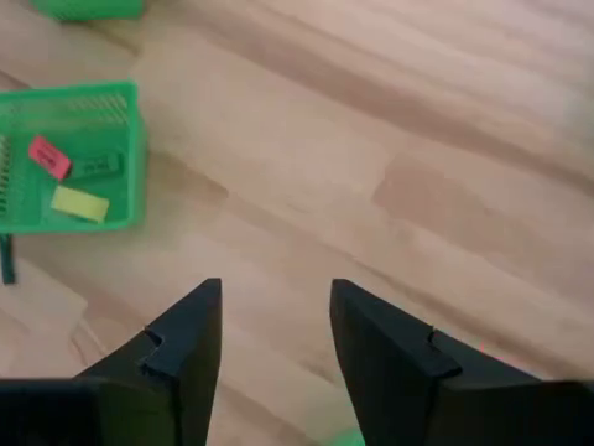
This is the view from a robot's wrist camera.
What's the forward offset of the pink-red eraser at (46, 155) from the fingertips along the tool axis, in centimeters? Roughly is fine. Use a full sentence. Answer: To be level with the pink-red eraser at (46, 155), the gripper must still advance 26 centimeters.
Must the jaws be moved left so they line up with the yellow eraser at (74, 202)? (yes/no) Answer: yes
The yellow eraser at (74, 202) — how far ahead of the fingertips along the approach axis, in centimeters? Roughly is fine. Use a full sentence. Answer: Measured along the approach axis, the fingertips are short of the yellow eraser at (74, 202) by 23 centimeters.
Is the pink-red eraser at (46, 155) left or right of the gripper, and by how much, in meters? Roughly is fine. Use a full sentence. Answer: Centering the tool tip on the pink-red eraser at (46, 155) calls for a sideways translation of 0.18 meters left.
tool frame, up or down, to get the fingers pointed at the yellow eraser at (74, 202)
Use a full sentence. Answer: In the gripper frame, the vertical direction toward the yellow eraser at (74, 202) is down.
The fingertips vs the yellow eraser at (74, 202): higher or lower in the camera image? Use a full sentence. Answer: In the camera image, the fingertips appear lower than the yellow eraser at (74, 202).
